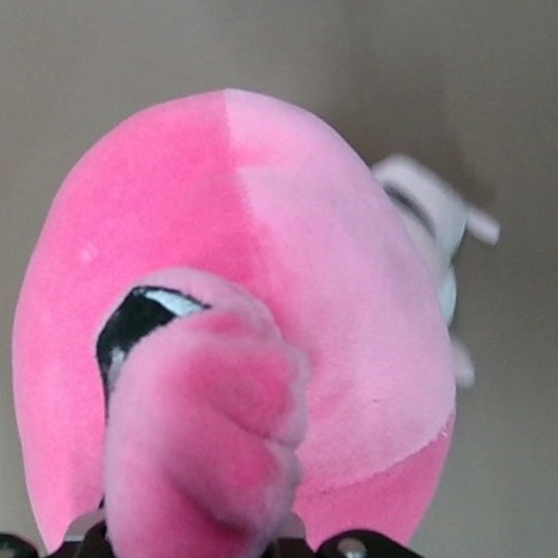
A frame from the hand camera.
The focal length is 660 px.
How far does the camera sit from the pink toy at column 228, row 284? Give it in centimeters. Format: JSON
=> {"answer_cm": 16.3}
Confirm or deny: the pink toy at column 228, row 284 is wider than 20 cm. Format: JSON
=> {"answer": false}
